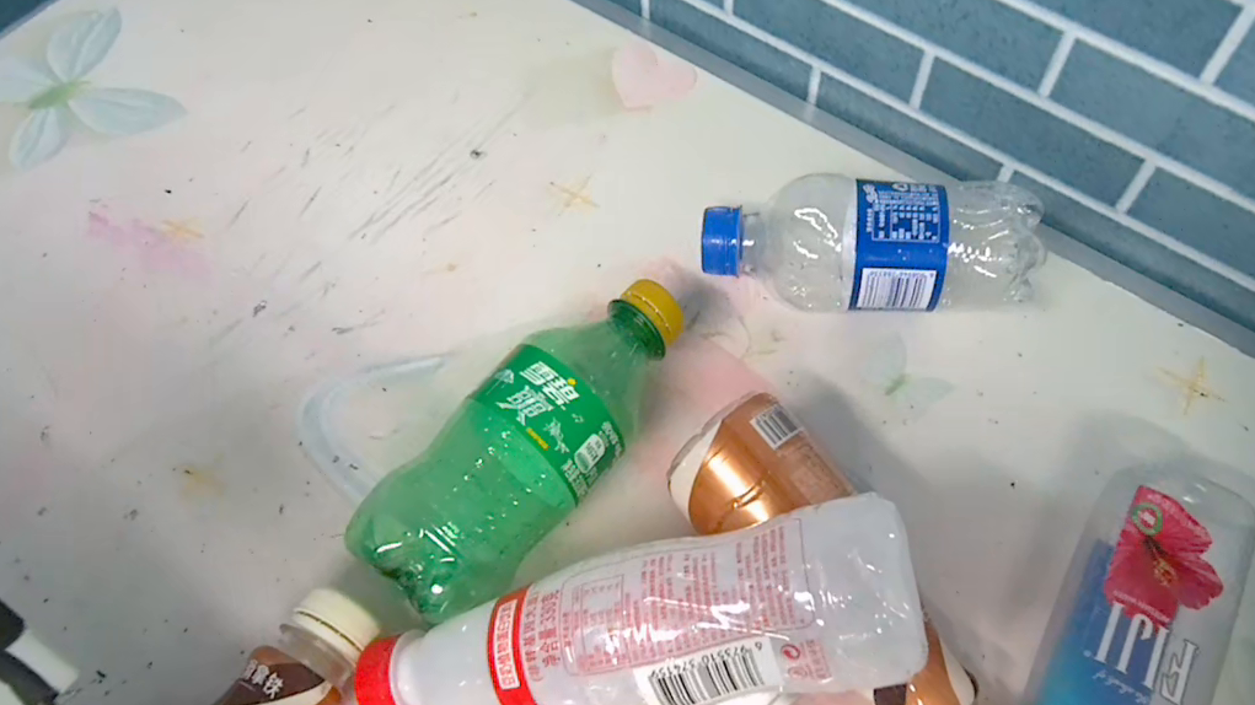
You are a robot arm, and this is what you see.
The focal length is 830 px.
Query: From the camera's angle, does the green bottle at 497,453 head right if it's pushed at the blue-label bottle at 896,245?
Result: yes
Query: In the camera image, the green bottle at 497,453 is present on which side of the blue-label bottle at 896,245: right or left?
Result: left
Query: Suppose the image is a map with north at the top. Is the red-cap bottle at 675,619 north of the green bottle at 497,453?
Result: no
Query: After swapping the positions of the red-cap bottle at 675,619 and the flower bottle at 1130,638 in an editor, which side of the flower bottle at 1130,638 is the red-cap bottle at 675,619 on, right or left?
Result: right
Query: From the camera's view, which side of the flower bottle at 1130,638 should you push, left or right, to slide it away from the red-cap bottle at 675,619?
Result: left
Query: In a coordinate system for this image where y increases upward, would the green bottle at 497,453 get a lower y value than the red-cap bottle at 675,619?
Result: no
